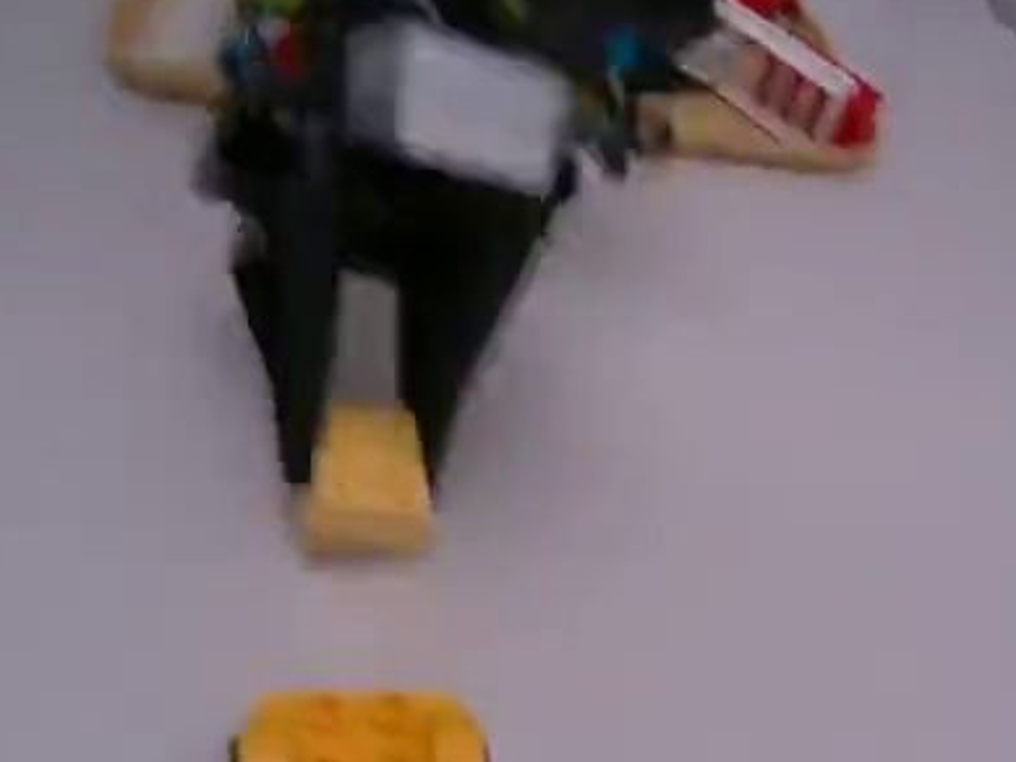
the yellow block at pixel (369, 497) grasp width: 3 centimetres
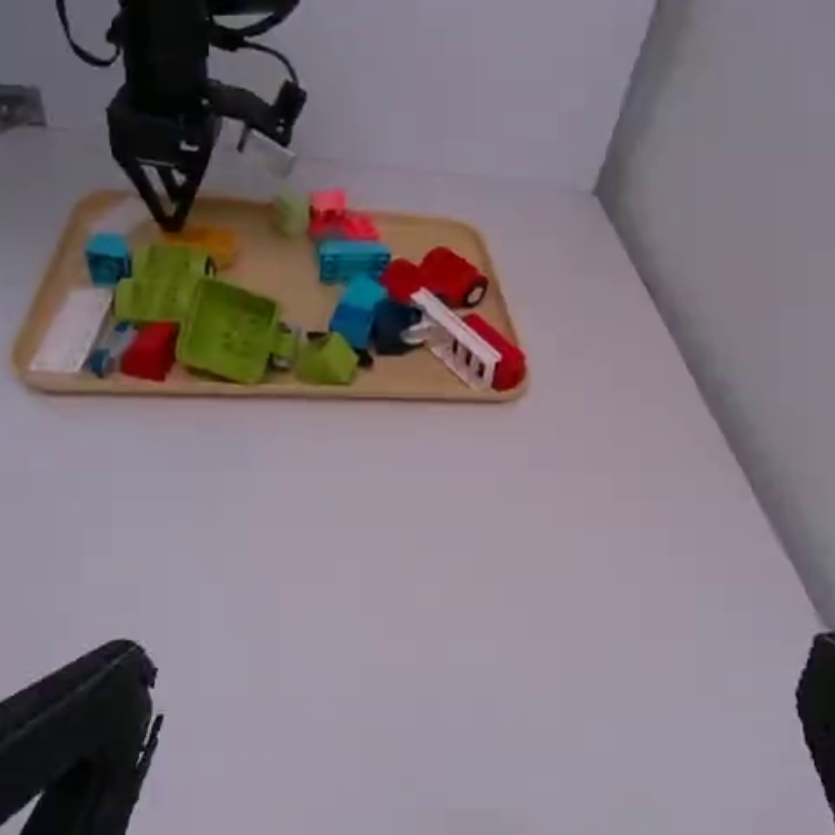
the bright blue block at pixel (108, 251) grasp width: 3 centimetres
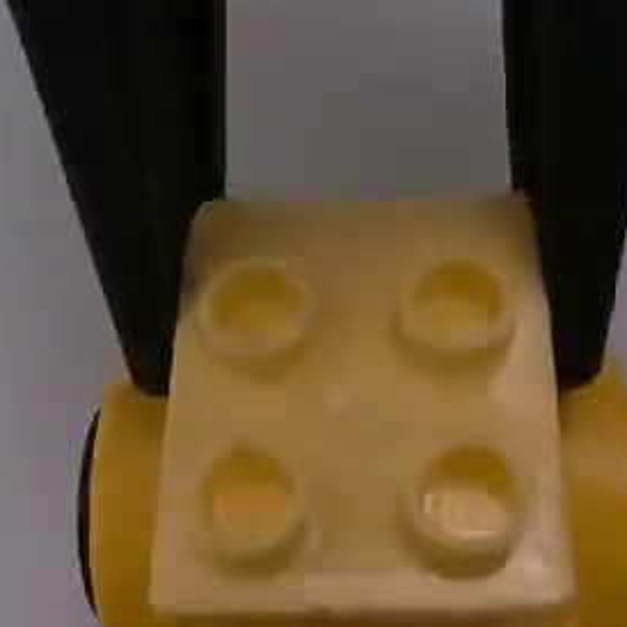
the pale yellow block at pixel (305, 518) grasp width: 3 centimetres
